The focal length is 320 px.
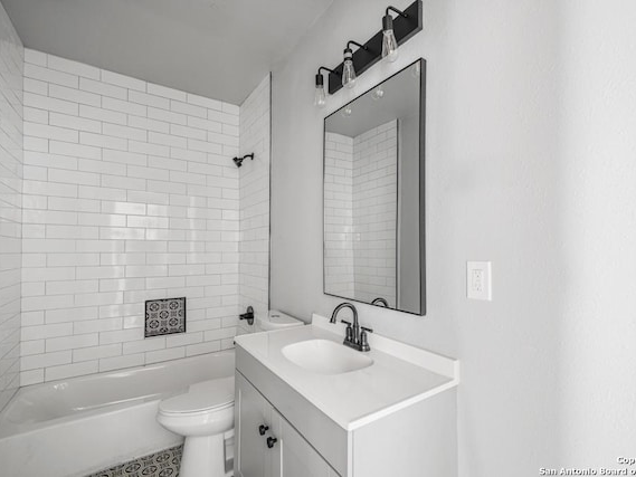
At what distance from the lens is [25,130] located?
7.45 feet

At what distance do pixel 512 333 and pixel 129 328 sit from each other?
2659mm

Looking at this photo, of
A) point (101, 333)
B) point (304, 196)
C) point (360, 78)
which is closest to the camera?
point (360, 78)

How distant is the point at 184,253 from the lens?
2800 mm

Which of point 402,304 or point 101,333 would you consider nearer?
point 402,304

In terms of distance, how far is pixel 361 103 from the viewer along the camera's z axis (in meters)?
1.53

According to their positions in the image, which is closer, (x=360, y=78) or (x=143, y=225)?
(x=360, y=78)

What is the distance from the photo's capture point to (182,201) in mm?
2797

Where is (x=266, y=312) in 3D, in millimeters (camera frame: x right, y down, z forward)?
(-361, 524, 2317)

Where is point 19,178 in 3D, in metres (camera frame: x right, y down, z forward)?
(-1.95, -0.40, 2.21)

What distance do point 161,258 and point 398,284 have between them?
2123 mm

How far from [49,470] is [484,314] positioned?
7.49 ft

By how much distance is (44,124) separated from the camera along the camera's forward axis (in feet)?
7.63

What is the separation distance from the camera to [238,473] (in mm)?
1593

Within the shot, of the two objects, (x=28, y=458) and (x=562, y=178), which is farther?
(x=28, y=458)

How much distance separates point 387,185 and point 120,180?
2.18 meters

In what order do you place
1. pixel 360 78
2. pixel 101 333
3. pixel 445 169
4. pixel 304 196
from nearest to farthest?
pixel 445 169 < pixel 360 78 < pixel 304 196 < pixel 101 333

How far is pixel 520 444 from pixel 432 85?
120 centimetres

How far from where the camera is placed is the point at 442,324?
3.69 ft

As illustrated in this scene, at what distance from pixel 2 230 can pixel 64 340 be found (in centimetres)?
88

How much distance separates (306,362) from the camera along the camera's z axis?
1.51 metres

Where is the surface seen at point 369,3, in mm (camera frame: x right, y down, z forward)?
(240, -1086, 1485)

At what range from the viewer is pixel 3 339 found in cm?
196
